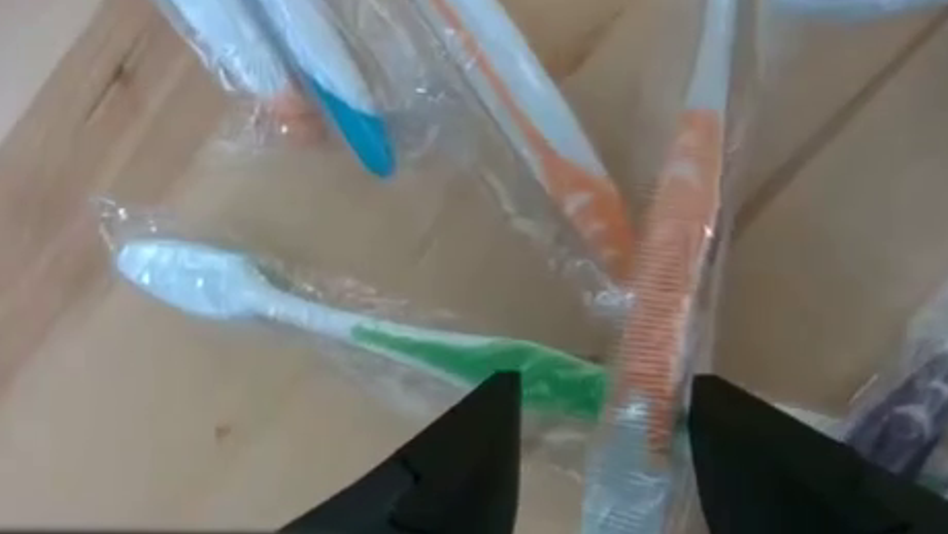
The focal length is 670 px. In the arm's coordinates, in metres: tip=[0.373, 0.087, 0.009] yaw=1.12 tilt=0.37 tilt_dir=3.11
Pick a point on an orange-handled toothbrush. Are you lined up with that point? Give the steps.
Orange-handled toothbrush: at (652, 304)
Spot straight below the gripper: (610, 395)
Gap right in the picture ≈ 0.007 m
Gap up in the picture ≈ 0.016 m
Picture right, in the arm's axes = (cos(yaw), sin(yaw)) = (cos(1.12), sin(1.12)) = (0.436, 0.900)
Picture up, in the arm's axes = (-sin(yaw), cos(yaw)) = (-0.900, 0.436)
Move = gap right × picture right + gap up × picture up = 0.007 × (0.436, 0.900) + 0.016 × (-0.900, 0.436) = (-0.011, 0.013) m
Goal = tip + move = (0.373, 0.087) + (-0.011, 0.013) = (0.362, 0.100) m
Distance to move = √((-0.011)² + 0.013²) = 0.017 m
Lined up (within 0.02 m)? 0.017 < 0.02, so yes
